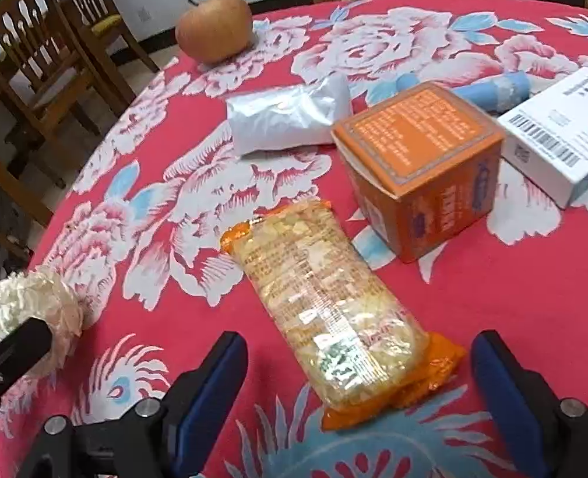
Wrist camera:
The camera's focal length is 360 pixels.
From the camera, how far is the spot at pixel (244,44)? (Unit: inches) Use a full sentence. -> Seen from the camera, the spot at pixel (244,44) lies at a depth of 11.3 in.
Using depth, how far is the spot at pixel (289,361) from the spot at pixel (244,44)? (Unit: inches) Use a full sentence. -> The direct distance between the spot at pixel (289,361) and the spot at pixel (244,44) works out to 10.8 in.
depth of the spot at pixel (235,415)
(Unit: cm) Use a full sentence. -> The estimated depth of the spot at pixel (235,415) from the camera is 12.9 cm.
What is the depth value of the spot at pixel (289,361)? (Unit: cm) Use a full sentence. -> The spot at pixel (289,361) sits 13.4 cm from the camera.
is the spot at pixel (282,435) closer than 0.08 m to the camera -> No
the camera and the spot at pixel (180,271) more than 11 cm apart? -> Yes
